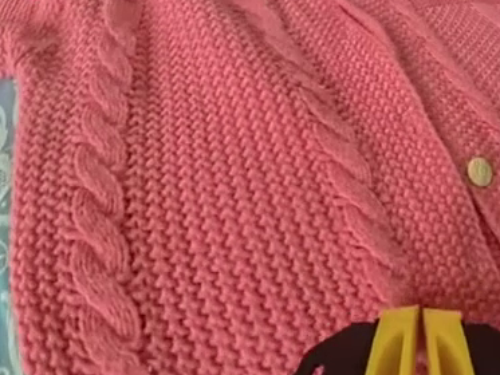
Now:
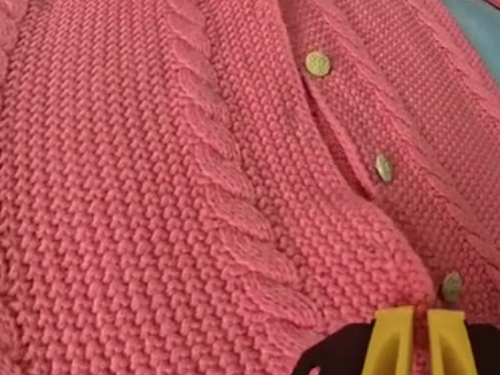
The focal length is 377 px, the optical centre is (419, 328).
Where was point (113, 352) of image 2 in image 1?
out of view
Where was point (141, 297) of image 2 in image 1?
out of view
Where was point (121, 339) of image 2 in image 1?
out of view
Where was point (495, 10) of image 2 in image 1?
out of view
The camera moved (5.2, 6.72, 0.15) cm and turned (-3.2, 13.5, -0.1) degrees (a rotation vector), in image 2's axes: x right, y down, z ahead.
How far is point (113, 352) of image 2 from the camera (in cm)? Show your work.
Match in image 1: out of view, so can't triangulate
Depth by eye: about 12.3 cm
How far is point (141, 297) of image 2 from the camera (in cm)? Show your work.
Match in image 1: out of view, so can't triangulate
Depth by eye: about 13.5 cm
